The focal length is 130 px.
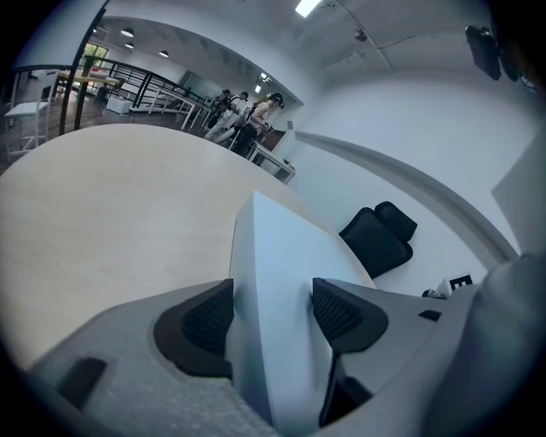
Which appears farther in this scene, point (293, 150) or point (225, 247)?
point (293, 150)

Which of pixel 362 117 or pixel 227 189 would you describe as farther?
pixel 362 117

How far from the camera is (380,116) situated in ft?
3.190

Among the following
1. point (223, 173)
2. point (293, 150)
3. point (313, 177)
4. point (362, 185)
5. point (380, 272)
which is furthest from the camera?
point (293, 150)

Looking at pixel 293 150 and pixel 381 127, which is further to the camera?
pixel 293 150

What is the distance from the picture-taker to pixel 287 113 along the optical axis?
9.921 feet

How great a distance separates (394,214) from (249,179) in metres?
1.018

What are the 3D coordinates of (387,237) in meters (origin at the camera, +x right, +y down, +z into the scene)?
(0.809, 0.140, 0.765)

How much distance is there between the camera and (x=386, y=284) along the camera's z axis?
0.723 meters

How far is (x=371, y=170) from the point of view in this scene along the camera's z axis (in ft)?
3.635

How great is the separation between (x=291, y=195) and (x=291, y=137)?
2756 millimetres

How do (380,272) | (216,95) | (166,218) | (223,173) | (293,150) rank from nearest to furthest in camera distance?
(166,218)
(223,173)
(380,272)
(293,150)
(216,95)

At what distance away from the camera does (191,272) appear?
0.116 meters

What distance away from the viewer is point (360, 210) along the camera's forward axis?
0.984m

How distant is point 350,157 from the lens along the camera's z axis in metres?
1.372

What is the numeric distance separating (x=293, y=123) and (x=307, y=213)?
2.911 m

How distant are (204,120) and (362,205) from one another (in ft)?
19.596

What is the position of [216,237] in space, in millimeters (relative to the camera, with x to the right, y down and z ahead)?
(-78, 26, 174)

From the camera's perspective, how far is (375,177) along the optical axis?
3.449ft

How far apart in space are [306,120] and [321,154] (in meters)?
1.170

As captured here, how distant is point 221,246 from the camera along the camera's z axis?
0.168 m

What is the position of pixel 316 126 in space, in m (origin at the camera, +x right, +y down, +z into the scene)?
(0.762, -1.594, 1.939)

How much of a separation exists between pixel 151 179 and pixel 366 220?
47.65 inches
